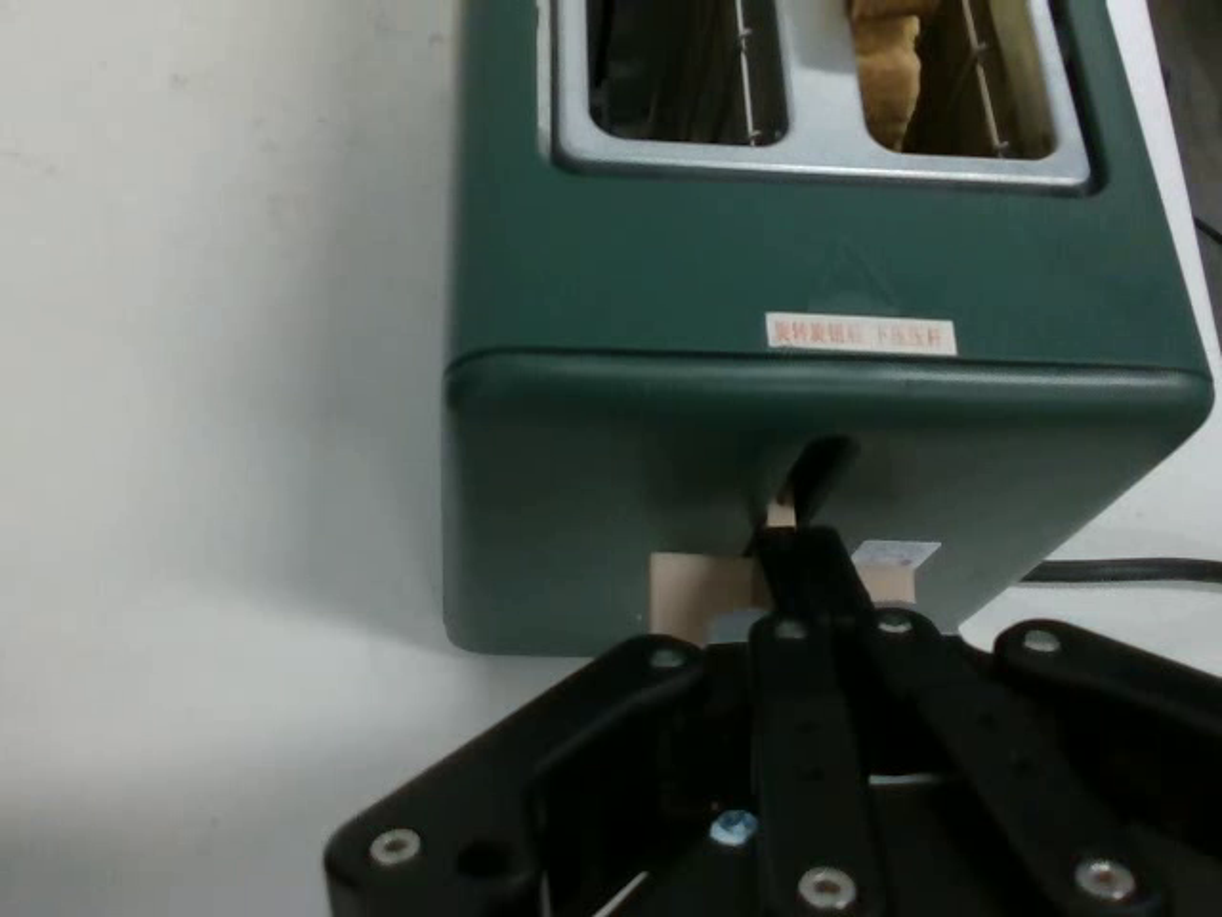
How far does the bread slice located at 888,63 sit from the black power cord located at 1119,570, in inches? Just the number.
7.5

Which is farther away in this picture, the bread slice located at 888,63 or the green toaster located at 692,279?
bread slice

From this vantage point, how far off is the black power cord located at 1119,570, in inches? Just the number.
13.3

